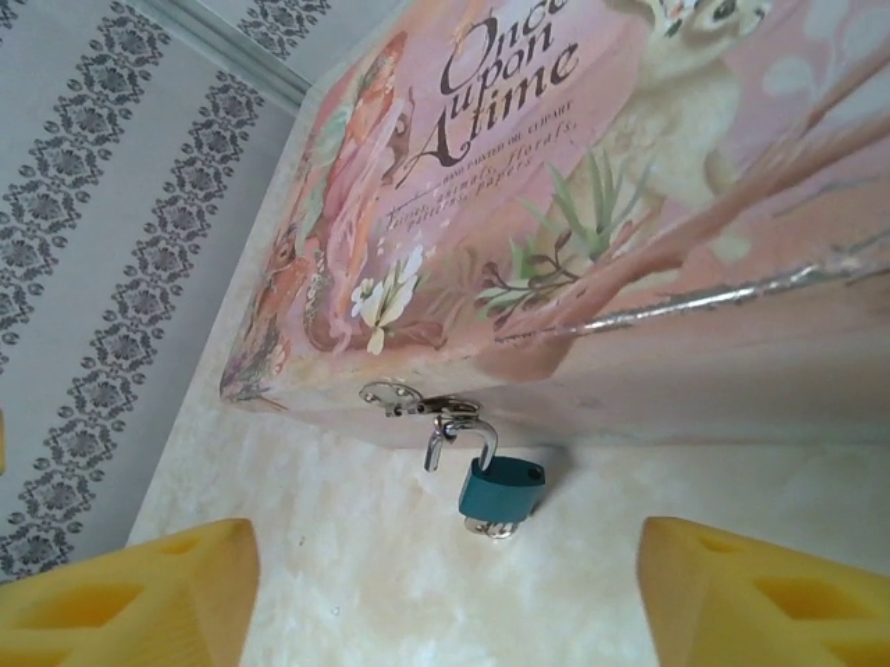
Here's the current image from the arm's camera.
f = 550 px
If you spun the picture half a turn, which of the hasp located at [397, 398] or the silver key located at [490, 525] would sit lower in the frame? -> the hasp
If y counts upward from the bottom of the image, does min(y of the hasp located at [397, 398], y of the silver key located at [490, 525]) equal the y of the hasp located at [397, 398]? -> no
